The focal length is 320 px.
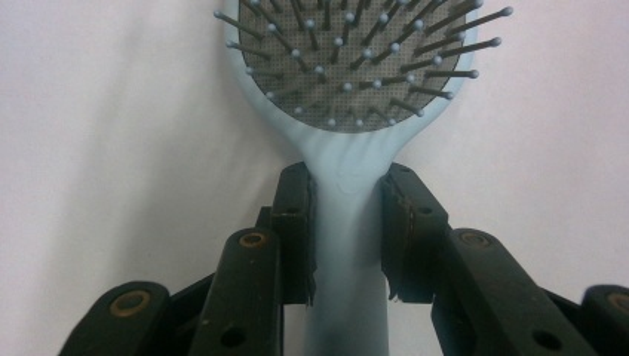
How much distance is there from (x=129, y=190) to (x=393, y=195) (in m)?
0.09

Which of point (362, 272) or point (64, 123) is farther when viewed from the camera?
point (64, 123)

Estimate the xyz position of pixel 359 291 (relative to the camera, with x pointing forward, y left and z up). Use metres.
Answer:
(0.076, -0.011, -0.027)

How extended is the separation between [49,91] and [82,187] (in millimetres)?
35

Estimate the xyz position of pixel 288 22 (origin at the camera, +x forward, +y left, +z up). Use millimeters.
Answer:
(71, 6, 35)

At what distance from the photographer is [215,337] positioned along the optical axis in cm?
4.6

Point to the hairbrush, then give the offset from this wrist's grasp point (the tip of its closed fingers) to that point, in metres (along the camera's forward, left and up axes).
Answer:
[356, 67], offset (-0.042, 0.000, 0.032)

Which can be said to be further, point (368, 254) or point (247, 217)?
point (247, 217)

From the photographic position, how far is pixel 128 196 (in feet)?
0.37

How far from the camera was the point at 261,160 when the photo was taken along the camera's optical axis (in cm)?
11.2

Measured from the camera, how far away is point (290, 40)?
7.2 centimetres

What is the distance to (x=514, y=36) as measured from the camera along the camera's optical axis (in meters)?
0.11

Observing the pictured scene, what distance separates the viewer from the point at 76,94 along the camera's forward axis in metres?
0.11

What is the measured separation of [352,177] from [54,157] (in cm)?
10.6

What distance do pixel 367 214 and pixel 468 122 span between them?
0.06 metres

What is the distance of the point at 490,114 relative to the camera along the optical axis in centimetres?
11.1

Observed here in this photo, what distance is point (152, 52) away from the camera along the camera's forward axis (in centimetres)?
11.1
